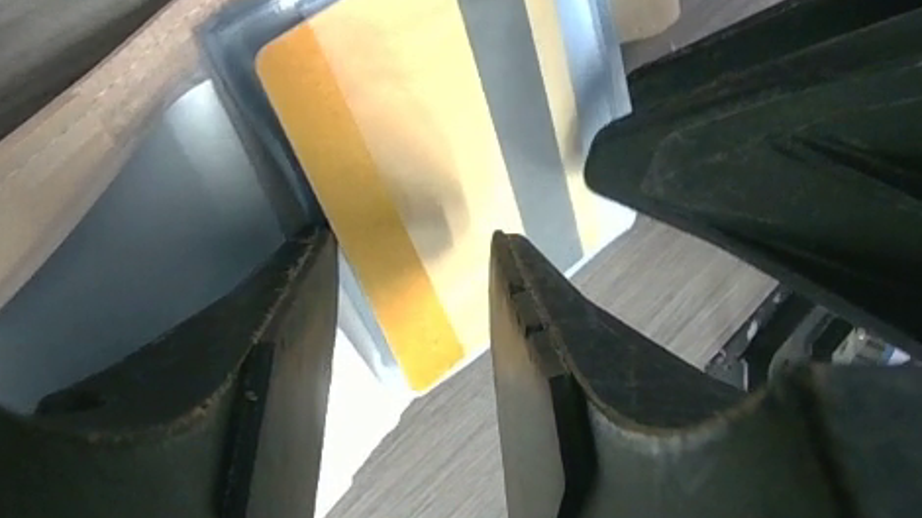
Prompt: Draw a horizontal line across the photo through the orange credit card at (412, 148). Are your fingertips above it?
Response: no

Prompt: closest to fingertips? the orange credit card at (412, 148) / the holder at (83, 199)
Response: the orange credit card

